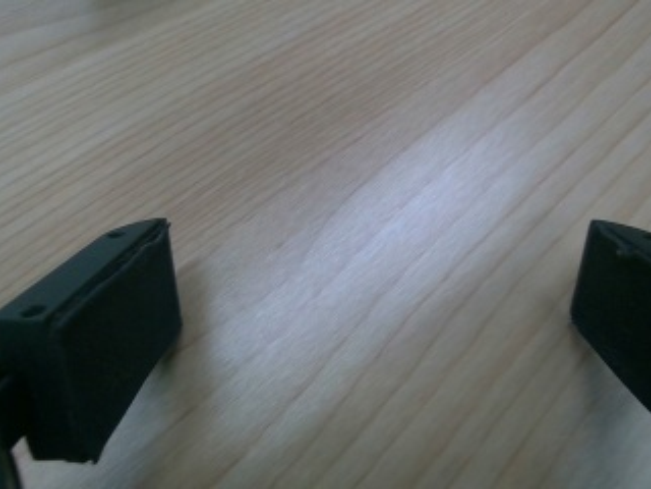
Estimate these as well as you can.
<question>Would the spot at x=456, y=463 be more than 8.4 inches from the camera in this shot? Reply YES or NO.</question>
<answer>NO.</answer>
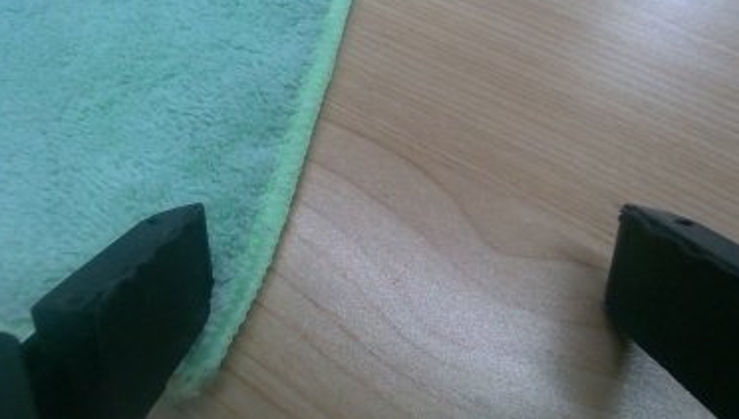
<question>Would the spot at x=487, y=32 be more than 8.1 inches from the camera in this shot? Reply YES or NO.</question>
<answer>NO.</answer>
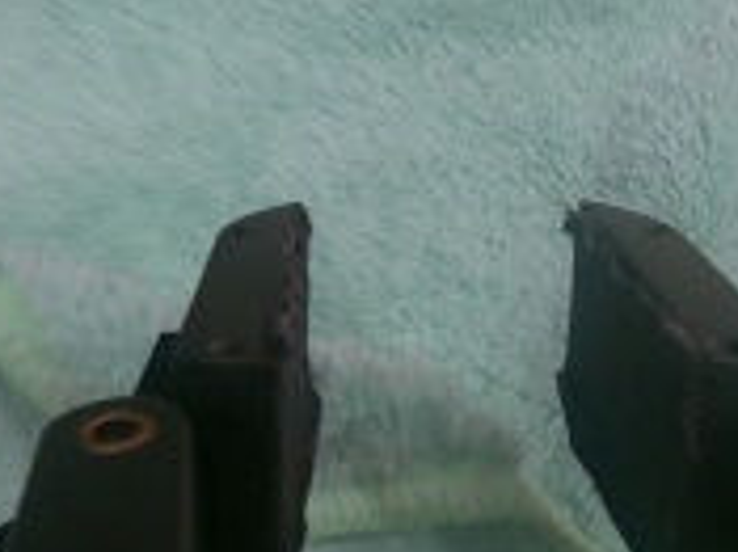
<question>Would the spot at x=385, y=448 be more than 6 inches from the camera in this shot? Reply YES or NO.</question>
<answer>NO.</answer>
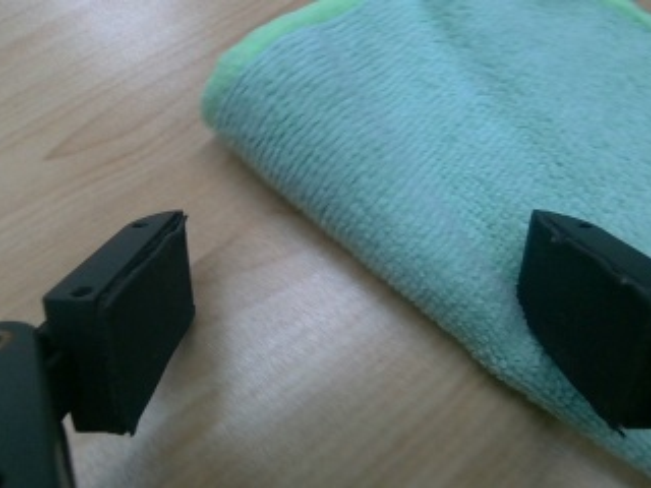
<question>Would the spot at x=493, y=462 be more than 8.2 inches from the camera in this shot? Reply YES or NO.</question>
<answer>NO.</answer>
